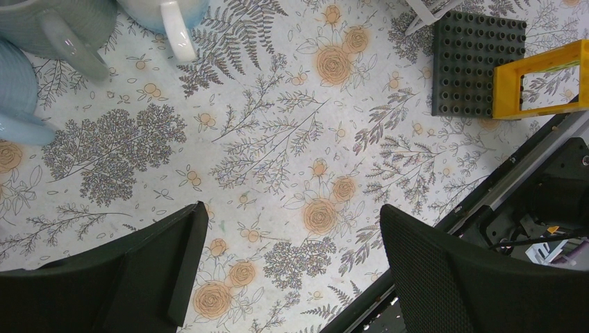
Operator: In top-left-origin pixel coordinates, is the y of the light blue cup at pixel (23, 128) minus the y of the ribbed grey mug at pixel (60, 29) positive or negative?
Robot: positive
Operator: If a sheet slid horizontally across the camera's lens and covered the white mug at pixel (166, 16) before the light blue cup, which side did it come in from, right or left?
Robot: right
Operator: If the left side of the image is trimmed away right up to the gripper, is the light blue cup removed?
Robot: yes
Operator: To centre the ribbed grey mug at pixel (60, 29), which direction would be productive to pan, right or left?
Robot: left
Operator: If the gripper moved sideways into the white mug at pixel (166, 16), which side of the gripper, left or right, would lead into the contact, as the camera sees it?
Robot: left
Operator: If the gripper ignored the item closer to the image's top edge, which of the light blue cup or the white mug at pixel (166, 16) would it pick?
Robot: the light blue cup
